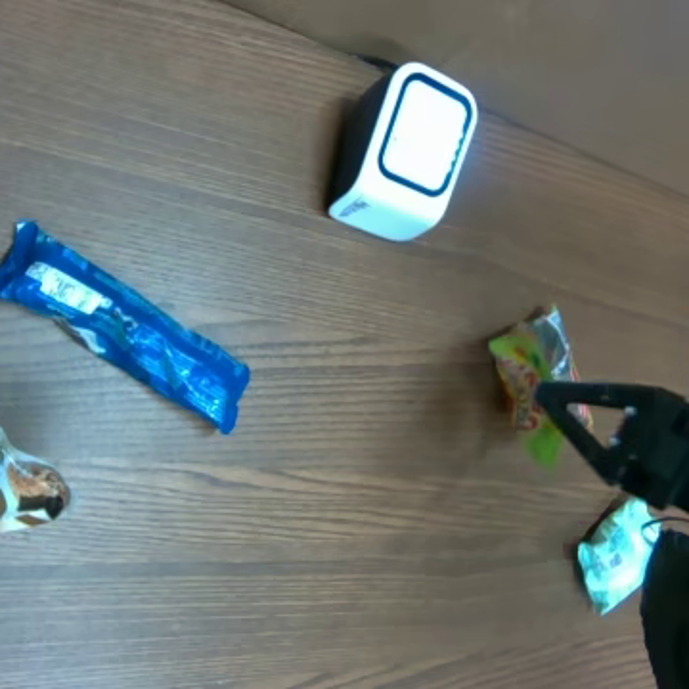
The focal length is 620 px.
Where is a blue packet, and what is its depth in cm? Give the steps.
Location: (44, 278)
Endpoints: (9, 257), (242, 393)
Size in pixels = sqrt((242 - 9)^2 + (393 - 257)^2) = 270 px
Physical size: about 18.4 cm
Distance = focal length * physical size / size in pixels = 620 * 18.4 / 270 = 42.3 cm
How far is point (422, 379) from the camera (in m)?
0.582
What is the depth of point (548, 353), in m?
0.591
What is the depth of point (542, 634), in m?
0.637
